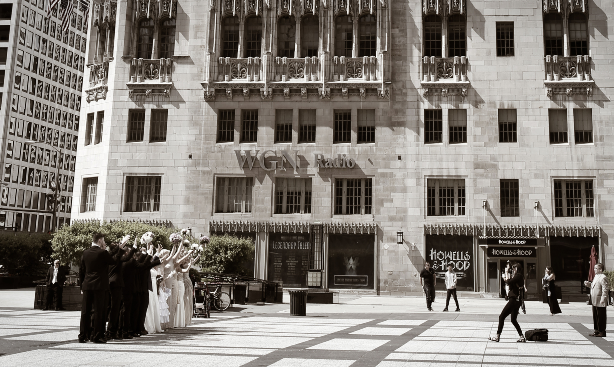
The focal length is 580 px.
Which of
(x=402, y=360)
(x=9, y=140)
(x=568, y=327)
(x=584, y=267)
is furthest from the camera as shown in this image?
(x=9, y=140)

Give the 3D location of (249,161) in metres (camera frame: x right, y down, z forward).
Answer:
(-3.78, -1.42, 38.22)

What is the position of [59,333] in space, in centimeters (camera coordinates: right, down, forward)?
(-576, 349, 1359)

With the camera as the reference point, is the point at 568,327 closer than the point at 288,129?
Yes

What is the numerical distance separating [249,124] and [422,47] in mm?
12514

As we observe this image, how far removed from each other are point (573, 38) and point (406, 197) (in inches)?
588

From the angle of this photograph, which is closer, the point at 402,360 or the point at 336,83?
the point at 402,360

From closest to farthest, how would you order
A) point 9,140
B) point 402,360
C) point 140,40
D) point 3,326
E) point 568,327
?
1. point 402,360
2. point 3,326
3. point 568,327
4. point 140,40
5. point 9,140

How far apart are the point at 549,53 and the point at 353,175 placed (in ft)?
49.1

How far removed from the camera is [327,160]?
37.7 metres

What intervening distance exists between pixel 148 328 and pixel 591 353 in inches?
393

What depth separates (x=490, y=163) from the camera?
1444 inches

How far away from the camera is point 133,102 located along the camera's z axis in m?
40.0

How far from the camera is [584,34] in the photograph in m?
37.5

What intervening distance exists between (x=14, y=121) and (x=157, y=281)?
234ft

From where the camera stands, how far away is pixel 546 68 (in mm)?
37219

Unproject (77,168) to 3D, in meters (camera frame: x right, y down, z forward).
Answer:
(-16.27, -1.08, 41.41)

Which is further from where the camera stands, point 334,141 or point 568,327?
point 334,141

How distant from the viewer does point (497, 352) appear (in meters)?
11.6

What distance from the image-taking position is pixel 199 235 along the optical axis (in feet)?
124

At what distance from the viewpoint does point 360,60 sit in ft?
125

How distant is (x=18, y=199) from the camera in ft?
259

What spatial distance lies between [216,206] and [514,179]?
1914cm
